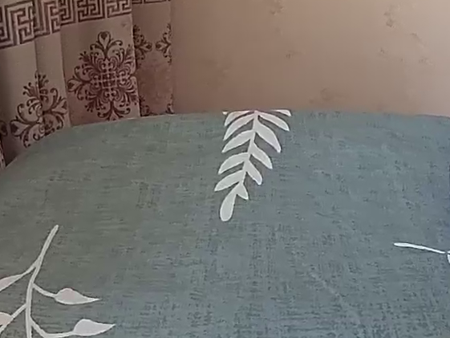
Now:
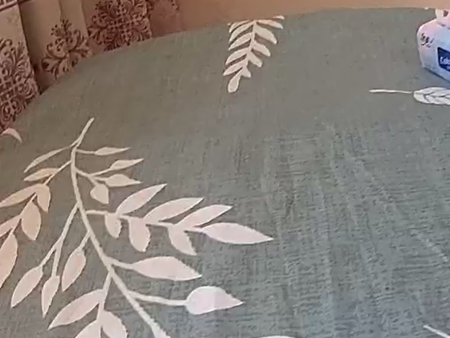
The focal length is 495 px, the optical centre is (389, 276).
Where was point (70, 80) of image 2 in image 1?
[36, 161]
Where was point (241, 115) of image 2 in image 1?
[237, 269]
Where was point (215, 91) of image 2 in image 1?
[204, 217]
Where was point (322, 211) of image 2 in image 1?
out of view
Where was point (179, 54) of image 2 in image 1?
[164, 149]
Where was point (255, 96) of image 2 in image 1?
[253, 236]
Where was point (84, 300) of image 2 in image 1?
out of view
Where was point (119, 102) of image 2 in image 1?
[90, 210]
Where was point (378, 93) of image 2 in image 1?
[405, 250]
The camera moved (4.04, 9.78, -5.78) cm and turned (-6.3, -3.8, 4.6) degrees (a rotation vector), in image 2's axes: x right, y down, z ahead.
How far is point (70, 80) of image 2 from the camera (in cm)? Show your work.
Match in image 1: (36, 161)
Lens distortion: too large to triangulate
Depth ≈ 45.7 cm
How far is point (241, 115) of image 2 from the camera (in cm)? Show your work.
Match in image 1: (237, 269)
Lens distortion: too large to triangulate
Depth ≈ 37.1 cm
